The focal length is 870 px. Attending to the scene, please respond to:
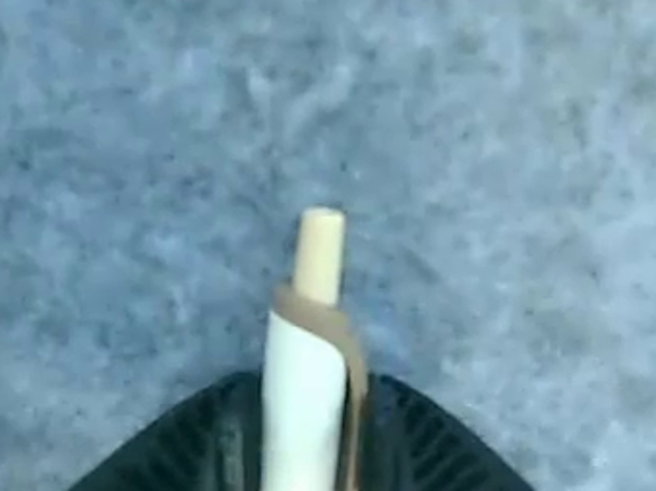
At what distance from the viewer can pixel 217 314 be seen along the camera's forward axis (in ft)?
0.477

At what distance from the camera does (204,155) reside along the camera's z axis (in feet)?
0.459

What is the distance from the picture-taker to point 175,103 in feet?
0.454

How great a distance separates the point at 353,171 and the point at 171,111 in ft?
0.099

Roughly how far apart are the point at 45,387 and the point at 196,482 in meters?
0.052

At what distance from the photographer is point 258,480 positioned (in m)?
0.126

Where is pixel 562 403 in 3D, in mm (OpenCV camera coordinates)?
(40, 27, 148)

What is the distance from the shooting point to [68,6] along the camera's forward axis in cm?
13.5

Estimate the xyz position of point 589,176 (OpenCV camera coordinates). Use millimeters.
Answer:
(42, -11, 140)

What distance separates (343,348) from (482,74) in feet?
0.159

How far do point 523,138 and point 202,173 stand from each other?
0.052 m

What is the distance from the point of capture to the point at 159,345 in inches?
5.77

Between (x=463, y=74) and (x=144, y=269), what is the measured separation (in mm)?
60

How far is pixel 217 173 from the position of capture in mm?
140

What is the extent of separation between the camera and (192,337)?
0.480 ft

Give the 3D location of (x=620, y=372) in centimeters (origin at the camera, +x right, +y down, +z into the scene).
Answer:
(4.9, 2.1, 14.6)

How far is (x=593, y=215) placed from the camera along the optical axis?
0.141 metres

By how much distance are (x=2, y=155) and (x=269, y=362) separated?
0.179 ft
